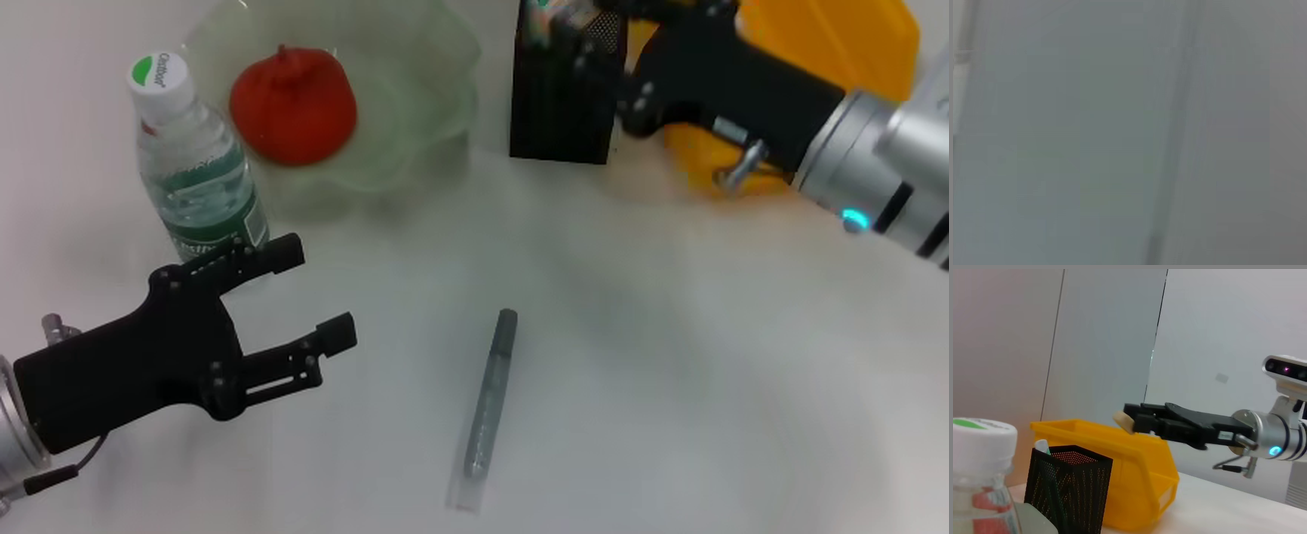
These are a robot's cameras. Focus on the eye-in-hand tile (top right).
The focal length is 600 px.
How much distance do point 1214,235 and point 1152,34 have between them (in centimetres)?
20.8

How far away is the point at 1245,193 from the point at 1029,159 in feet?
0.964

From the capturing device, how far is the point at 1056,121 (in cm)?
67.2

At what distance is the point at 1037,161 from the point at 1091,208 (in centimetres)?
11.0

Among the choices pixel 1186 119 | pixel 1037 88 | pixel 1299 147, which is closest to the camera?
pixel 1299 147

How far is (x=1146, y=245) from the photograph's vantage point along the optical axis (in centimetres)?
55.2

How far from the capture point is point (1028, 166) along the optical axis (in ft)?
2.277

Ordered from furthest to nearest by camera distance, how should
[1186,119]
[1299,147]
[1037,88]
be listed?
[1037,88] → [1186,119] → [1299,147]

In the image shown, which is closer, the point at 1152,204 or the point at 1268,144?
the point at 1268,144

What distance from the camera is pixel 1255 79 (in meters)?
0.504

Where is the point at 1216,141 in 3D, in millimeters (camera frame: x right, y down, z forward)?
(73, 8, 520)

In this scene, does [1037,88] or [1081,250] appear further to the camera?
[1037,88]

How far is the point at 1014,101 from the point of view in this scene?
2.411 ft

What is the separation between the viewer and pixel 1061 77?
68.0 cm

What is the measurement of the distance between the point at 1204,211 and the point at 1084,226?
0.150m

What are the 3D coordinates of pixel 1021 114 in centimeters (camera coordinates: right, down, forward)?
(-13.2, -2.2, 72.0)

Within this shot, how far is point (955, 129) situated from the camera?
822mm

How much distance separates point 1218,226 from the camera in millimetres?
504

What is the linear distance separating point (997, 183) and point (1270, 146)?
374 mm

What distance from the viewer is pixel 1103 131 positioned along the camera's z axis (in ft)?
2.025

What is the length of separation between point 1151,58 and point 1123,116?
64 mm

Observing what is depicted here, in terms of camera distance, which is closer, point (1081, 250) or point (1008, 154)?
point (1081, 250)

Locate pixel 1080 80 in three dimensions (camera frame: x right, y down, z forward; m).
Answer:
(-0.054, -0.057, 0.656)
